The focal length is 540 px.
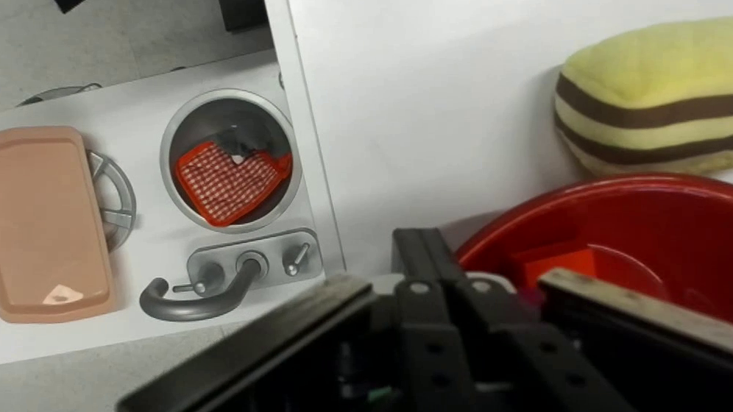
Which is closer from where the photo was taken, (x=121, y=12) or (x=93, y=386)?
(x=121, y=12)

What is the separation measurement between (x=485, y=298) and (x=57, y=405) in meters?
1.316

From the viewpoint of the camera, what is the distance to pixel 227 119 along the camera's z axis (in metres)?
0.607

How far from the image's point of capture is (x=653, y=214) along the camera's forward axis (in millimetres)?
187

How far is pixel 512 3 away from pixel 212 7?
34.93 inches

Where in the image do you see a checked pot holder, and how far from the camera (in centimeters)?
(227, 184), 61.3 centimeters

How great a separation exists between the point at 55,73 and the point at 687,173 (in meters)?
1.109

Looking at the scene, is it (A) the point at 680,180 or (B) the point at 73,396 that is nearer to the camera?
(A) the point at 680,180

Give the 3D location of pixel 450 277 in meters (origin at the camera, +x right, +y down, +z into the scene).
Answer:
(0.021, 0.018, 0.139)

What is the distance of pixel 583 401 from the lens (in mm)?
87

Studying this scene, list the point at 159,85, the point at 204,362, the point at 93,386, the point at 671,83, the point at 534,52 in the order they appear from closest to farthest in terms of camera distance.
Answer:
the point at 204,362, the point at 671,83, the point at 534,52, the point at 159,85, the point at 93,386

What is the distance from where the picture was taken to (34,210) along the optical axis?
1.924ft

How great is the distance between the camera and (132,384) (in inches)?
44.72

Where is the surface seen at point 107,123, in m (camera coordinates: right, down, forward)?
(-0.292, -0.094, 0.592)

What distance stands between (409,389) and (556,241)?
5.18 inches

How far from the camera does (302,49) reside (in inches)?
8.46

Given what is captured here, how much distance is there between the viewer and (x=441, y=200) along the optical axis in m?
0.225

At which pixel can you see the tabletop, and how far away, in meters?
(387, 93), 0.218 meters

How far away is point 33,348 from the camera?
0.635m
